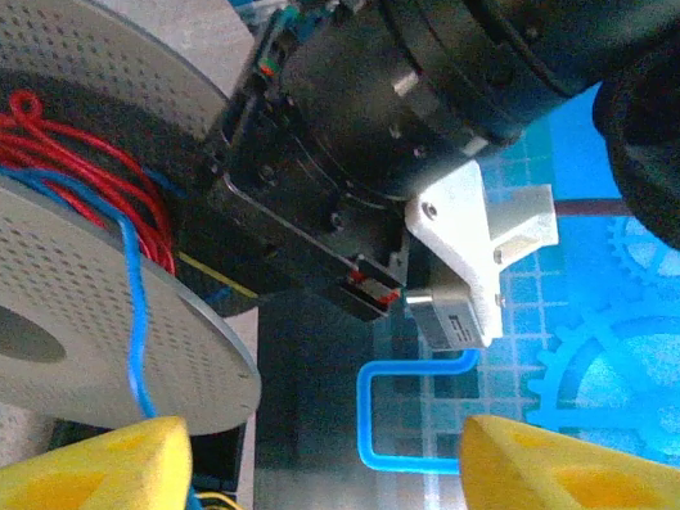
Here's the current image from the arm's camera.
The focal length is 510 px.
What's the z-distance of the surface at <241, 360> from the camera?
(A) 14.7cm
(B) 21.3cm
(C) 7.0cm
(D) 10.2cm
A
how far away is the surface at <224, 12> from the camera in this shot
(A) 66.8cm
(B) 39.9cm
A
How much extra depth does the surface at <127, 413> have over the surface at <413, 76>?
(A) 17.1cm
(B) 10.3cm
B
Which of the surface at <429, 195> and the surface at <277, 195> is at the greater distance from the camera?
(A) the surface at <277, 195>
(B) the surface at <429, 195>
B
